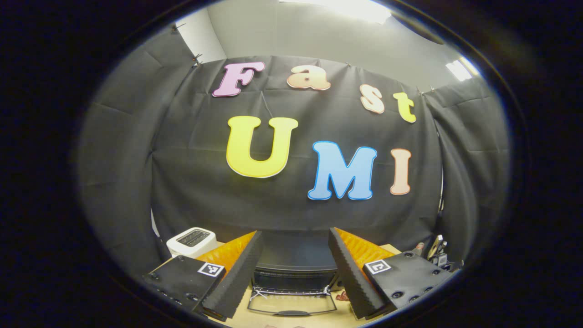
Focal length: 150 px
- pixel (307,126) distance from viewpoint (m): 0.706
- estimated 3D distance, pixel (336,217) to pixel (307,126) (m): 0.546
- camera range to pixel (280,191) (m): 0.676
